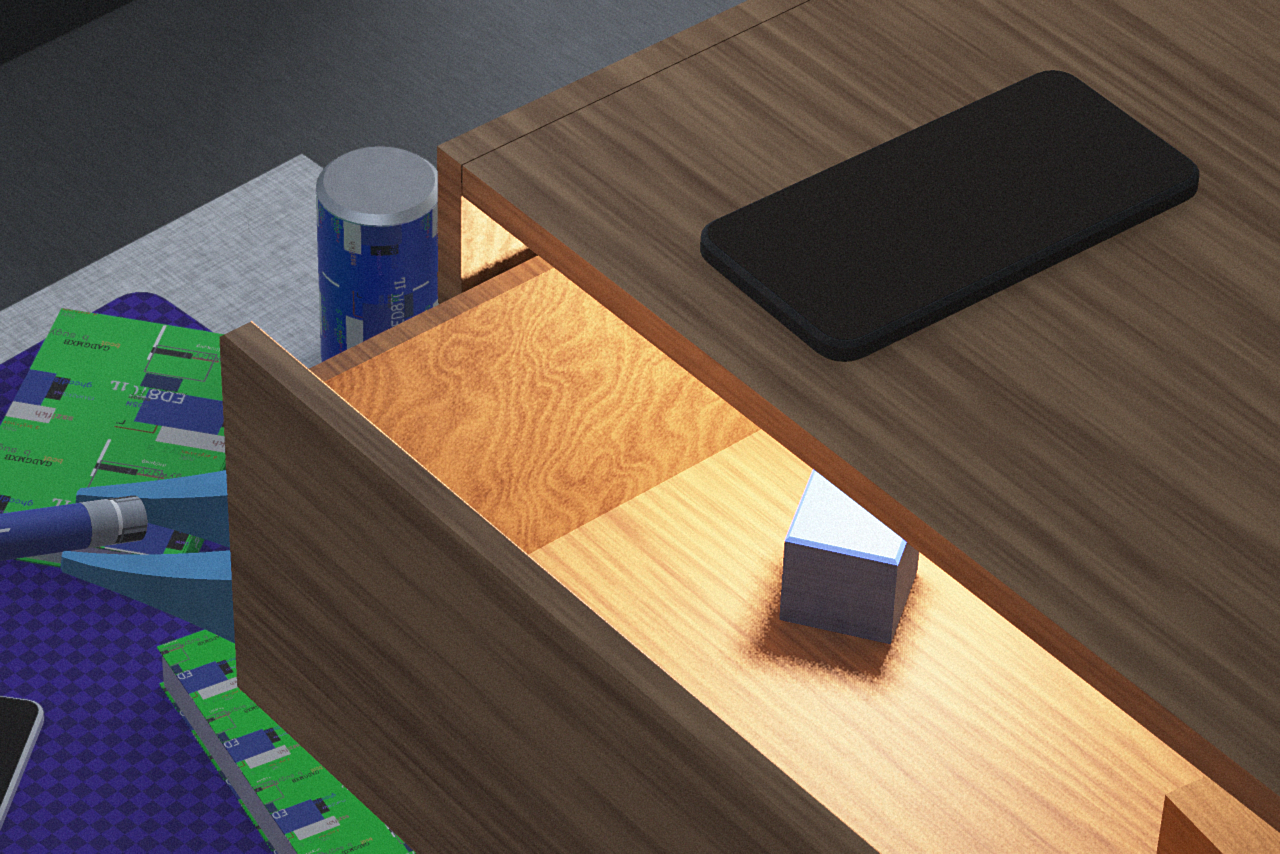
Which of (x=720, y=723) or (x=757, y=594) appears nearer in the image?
(x=720, y=723)

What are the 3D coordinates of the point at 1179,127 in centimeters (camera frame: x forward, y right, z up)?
(134.3, 17.1, 9.5)

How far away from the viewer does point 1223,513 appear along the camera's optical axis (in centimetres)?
120.4

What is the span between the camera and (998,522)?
119.9 centimetres

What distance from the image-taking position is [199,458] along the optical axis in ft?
7.190

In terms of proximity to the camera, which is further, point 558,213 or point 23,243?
point 23,243

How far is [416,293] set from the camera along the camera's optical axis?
2.221 metres

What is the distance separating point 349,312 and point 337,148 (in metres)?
1.273

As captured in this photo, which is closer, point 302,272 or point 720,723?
point 720,723

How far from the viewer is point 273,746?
79.70 inches

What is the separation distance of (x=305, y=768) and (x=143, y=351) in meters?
0.332

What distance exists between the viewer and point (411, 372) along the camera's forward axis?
1.329 m

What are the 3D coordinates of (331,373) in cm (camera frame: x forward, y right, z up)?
(130.7, -9.5, 1.6)

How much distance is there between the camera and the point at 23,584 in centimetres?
214.4

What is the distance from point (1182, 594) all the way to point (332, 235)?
1077 mm

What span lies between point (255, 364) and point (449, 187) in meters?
0.101

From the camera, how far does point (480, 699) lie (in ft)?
4.068

